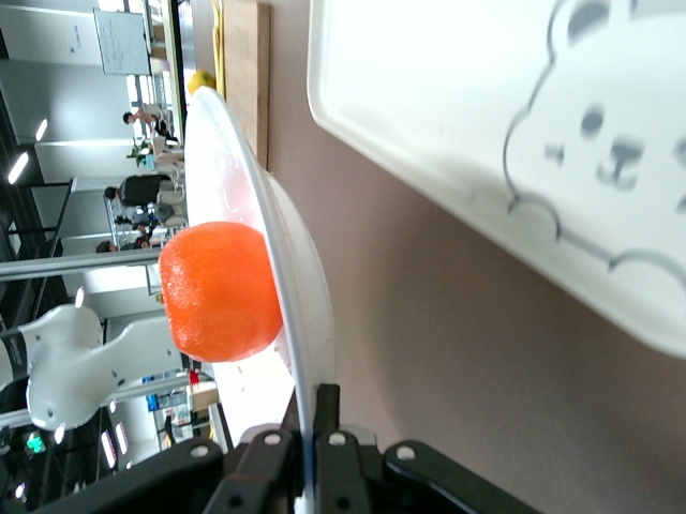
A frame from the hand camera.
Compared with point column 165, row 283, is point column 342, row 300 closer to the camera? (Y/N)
N
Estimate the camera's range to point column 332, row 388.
about 15.1cm
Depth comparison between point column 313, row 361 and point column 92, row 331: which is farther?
point column 92, row 331
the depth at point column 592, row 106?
about 15.8cm
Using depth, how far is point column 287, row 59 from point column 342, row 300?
about 28.4cm
